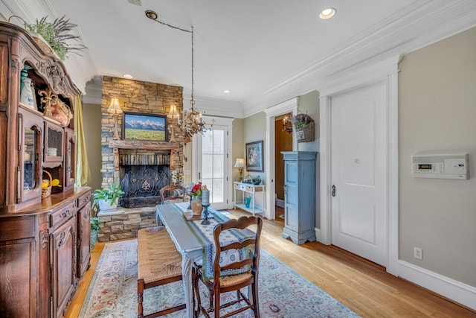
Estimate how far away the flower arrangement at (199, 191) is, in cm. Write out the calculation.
Endpoints: (202, 183), (192, 198)
Physical size: about 21.0 cm
Size in pixels = sqrt((202 - 192)^2 + (198 - 183)^2) = 18 px
Focal length: about 210 px
Distance from the camera = focal length * physical size / size in pixels = 210 * 21.0 / 18 = 245.0 cm
